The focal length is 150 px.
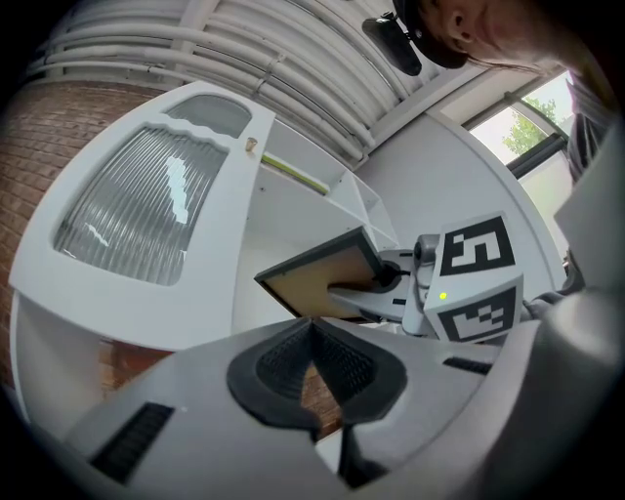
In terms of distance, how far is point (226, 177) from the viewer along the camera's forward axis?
0.191 metres

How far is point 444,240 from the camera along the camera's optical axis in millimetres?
103

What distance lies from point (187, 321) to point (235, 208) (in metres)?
0.148

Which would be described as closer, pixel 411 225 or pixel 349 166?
pixel 411 225

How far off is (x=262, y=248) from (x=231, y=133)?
1.100 ft

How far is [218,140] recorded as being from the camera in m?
0.206

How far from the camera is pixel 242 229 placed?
0.592 ft

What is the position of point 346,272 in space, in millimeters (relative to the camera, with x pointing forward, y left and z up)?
(165, -38, -29)

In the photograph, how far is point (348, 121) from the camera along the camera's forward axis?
88.5cm

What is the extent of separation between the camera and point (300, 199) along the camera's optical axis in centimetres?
37.7

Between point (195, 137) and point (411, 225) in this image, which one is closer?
point (195, 137)

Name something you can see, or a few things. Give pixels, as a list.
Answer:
- window (533,137)
- ribbed white ceiling (292,58)

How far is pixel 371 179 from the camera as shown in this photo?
1.328 meters

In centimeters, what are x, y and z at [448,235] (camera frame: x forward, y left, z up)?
(10.3, -12.0, 1.1)

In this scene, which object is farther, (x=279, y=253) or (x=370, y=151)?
(x=370, y=151)

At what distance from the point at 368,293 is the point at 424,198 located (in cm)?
115.1

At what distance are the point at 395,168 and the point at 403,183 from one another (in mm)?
194

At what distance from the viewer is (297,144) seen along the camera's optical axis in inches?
20.14
